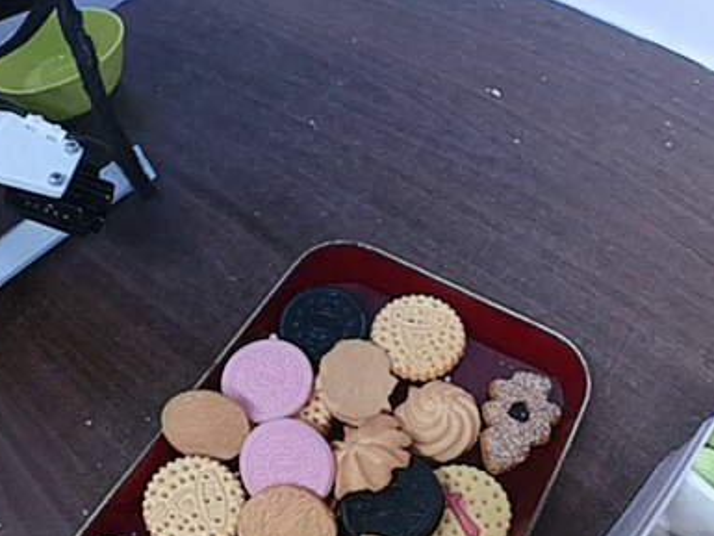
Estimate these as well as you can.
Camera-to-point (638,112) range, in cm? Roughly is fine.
45 cm

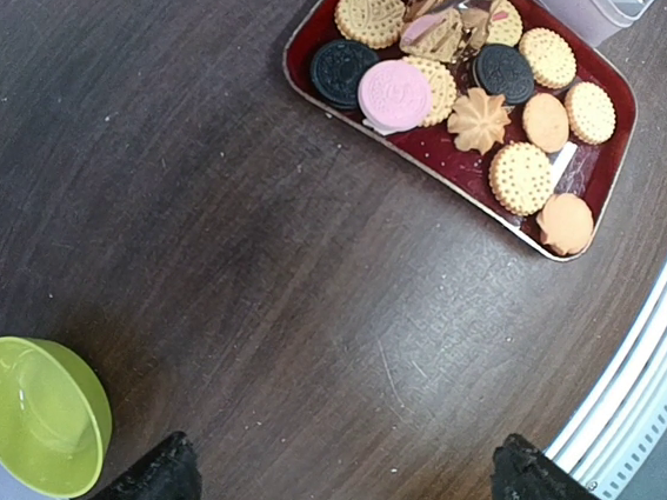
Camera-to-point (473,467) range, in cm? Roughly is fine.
25 cm

